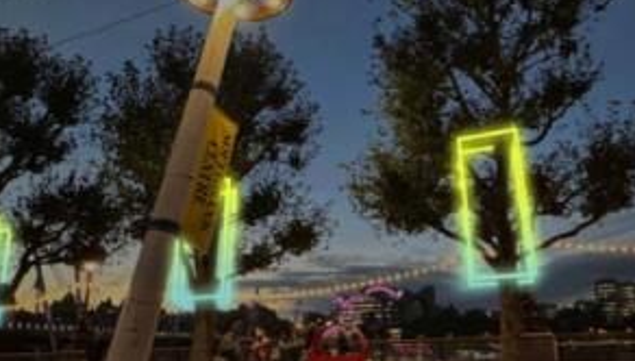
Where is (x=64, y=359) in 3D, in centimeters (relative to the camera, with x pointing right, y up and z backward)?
(-1039, -746, -2791)

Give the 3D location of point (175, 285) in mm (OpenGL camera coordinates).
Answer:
(-2755, -2080, -12966)

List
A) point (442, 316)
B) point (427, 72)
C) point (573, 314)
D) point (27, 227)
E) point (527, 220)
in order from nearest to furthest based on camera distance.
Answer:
point (527, 220), point (427, 72), point (27, 227), point (573, 314), point (442, 316)

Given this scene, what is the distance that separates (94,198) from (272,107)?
9.08 meters

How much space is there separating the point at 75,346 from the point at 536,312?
19742mm

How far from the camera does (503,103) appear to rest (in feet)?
58.1

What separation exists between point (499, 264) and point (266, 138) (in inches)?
361

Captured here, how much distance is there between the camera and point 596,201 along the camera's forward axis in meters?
17.3

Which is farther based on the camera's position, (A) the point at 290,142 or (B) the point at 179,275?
(A) the point at 290,142

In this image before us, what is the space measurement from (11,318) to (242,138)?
2429 inches

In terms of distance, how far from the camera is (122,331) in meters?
10.8

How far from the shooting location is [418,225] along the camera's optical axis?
1891 centimetres

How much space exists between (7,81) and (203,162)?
16802 millimetres

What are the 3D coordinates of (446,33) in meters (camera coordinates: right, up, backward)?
(3.79, 4.27, -17.95)

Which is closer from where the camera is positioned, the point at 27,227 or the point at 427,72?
the point at 427,72

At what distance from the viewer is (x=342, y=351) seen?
22.5 meters

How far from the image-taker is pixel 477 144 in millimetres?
13881

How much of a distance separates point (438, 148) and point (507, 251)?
3530mm

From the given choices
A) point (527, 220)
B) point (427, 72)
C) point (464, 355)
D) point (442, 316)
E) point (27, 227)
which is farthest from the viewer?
point (442, 316)

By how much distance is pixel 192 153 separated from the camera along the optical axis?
11.7 m

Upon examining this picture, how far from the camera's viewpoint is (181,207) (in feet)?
37.4

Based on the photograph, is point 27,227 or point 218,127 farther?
point 27,227

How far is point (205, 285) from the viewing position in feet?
63.8
